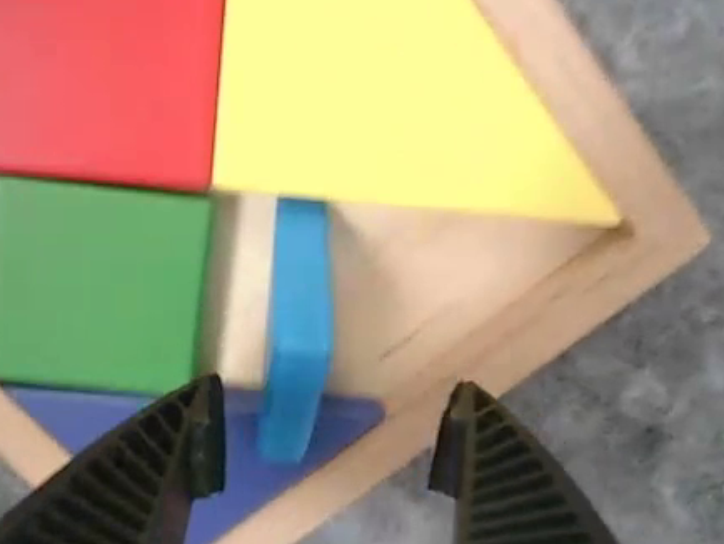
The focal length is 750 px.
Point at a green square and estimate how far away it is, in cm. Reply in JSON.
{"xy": [94, 266], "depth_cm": 12.5}
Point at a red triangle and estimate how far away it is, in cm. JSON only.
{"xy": [57, 57], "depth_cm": 11.5}
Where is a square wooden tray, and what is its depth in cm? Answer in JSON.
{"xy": [454, 296], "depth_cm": 13.6}
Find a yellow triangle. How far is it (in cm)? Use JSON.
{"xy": [372, 90], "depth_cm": 11.8}
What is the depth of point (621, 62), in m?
0.128
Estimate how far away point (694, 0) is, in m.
0.126
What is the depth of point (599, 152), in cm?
12.3
